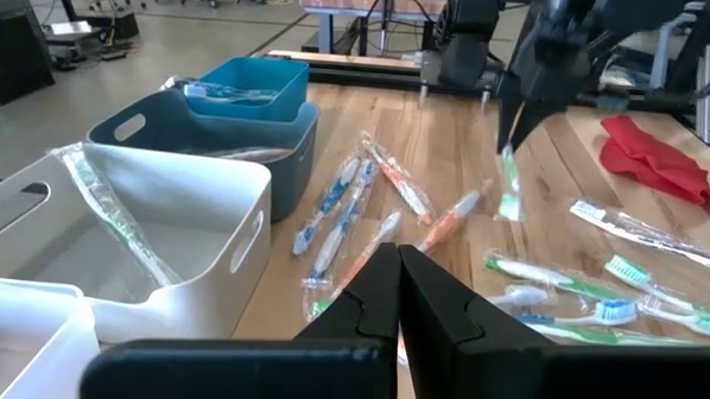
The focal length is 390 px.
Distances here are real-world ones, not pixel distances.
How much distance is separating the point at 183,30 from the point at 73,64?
4.251ft

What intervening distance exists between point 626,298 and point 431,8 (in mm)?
1535

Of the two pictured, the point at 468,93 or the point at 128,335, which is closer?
the point at 128,335

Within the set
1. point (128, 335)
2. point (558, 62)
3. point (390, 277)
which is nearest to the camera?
point (390, 277)

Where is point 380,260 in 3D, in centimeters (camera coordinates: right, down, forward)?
(0.6, 1.5, 9.4)

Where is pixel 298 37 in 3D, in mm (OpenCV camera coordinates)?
(-573, -1653, 3933)

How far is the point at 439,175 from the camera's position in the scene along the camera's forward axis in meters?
0.463

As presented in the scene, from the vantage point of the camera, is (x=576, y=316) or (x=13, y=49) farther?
(x=13, y=49)

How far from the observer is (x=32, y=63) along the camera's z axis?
9.335 ft

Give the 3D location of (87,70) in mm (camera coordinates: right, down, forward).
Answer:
(-2264, -1090, 3270)

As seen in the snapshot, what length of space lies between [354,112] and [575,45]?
34.1 cm

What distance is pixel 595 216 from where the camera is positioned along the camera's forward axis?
1.283 feet

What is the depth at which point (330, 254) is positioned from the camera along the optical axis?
1.123 ft

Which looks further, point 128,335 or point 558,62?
point 558,62

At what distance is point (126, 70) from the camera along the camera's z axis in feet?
10.705

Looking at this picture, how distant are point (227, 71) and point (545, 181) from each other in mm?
478

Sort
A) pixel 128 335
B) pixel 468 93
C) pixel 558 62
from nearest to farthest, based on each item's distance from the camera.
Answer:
pixel 128 335 < pixel 558 62 < pixel 468 93

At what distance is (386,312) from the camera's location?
6.8 centimetres

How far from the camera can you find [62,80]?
307.8 centimetres

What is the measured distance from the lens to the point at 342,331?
0.061m

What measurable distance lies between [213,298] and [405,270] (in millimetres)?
187

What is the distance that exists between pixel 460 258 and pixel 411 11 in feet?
4.803

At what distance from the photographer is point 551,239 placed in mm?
371
